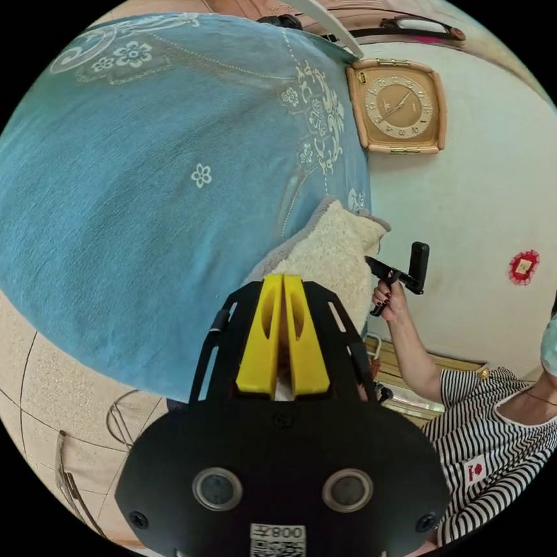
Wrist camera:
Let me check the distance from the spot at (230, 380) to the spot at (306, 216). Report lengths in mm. 251mm
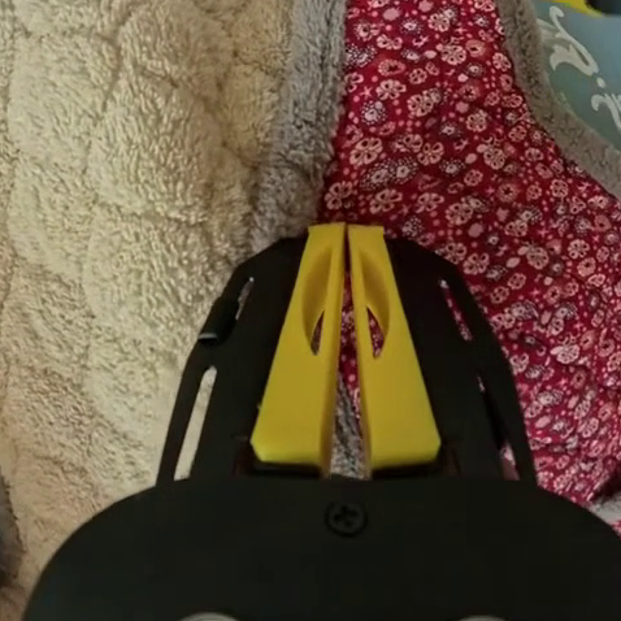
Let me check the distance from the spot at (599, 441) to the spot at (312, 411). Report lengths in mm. 225mm
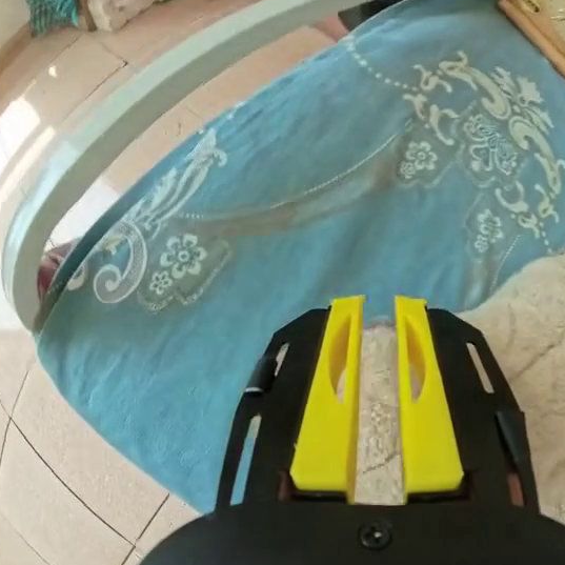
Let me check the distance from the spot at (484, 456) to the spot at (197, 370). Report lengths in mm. 184mm
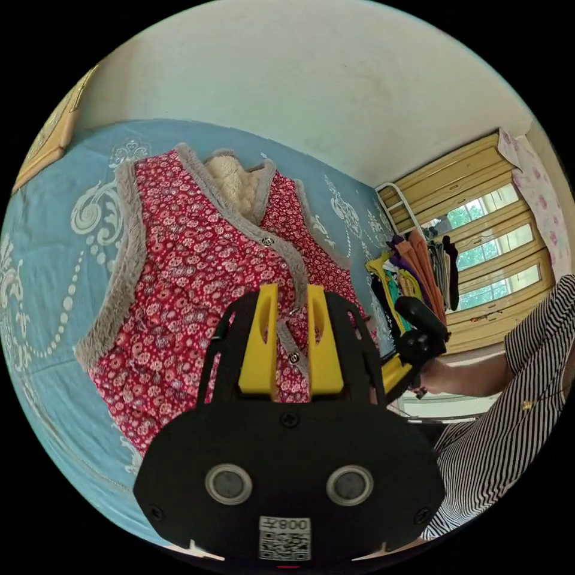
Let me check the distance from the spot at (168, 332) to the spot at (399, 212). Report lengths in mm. 1607mm
